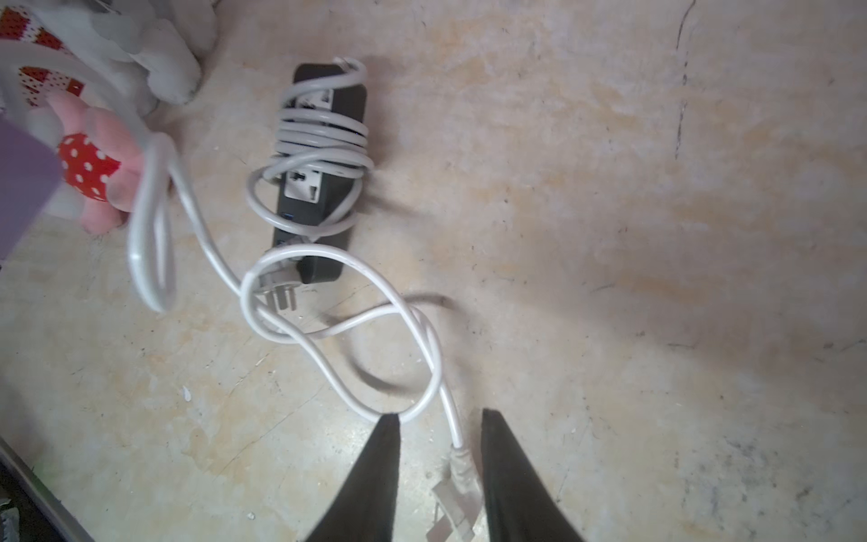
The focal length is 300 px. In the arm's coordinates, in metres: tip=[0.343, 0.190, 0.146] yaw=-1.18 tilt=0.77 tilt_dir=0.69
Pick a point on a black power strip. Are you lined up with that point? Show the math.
Black power strip: pixel (319, 163)
Going straight down, the gripper lands at: (489, 393)
Error right in the picture ≈ -0.111 m
Error up in the picture ≈ 0.151 m
Picture right, in the arm's axes = (cos(yaw), sin(yaw)) = (cos(-1.18), sin(-1.18)) = (0.381, -0.925)
Picture up, in the arm's axes = (-sin(yaw), cos(yaw)) = (0.925, 0.381)
Move = error right × picture right + error up × picture up = -0.111 × (0.381, -0.925) + 0.151 × (0.925, 0.381) = (0.097, 0.160) m
New position = tip + move = (0.343, 0.190) + (0.097, 0.160) = (0.440, 0.350) m
Distance to move = √(0.097² + 0.160²) = 0.187 m
Lined up (within 0.02 m)? 0.187 ≥ 0.02, so no
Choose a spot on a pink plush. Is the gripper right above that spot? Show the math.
Pink plush: pixel (102, 168)
Going straight down, the gripper lands at: (489, 393)
Error right in the picture ≈ -0.381 m
Error up in the picture ≈ 0.196 m
Picture right, in the arm's axes = (cos(yaw), sin(yaw)) = (cos(-1.18), sin(-1.18)) = (0.381, -0.925)
Picture up, in the arm's axes = (-sin(yaw), cos(yaw)) = (0.925, 0.381)
Move = error right × picture right + error up × picture up = -0.381 × (0.381, -0.925) + 0.196 × (0.925, 0.381) = (0.036, 0.427) m
New position = tip + move = (0.343, 0.190) + (0.036, 0.427) = (0.379, 0.617) m
Distance to move = √(0.036² + 0.427²) = 0.429 m
Lined up (within 0.02 m)? 0.429 ≥ 0.02, so no
